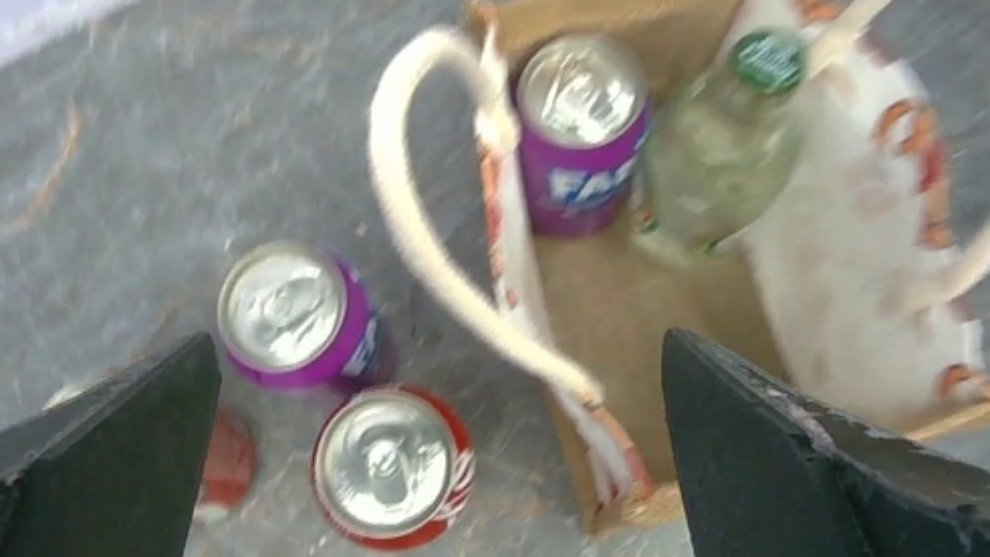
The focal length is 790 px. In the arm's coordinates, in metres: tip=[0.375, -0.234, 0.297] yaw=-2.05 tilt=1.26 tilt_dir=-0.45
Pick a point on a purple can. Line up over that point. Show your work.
Purple can: at (295, 323)
Where the gripper would land: (486, 479)
Offset right in the image ≈ -0.074 m
Offset up in the image ≈ 0.053 m
Image right, in the arm's axes = (cos(yaw), sin(yaw)) = (cos(-2.05), sin(-2.05)) = (-0.461, -0.887)
Image up, in the arm's axes = (-sin(yaw), cos(yaw)) = (0.887, -0.461)
Move = offset right × image right + offset up × image up = -0.074 × (-0.461, -0.887) + 0.053 × (0.887, -0.461) = (0.081, 0.041) m
Target = tip + move = (0.375, -0.234) + (0.081, 0.041) = (0.456, -0.193) m
Distance to move = √(0.081² + 0.041²) = 0.091 m
Already lined up (within 0.02 m)? 0.091 ≥ 0.02, so no
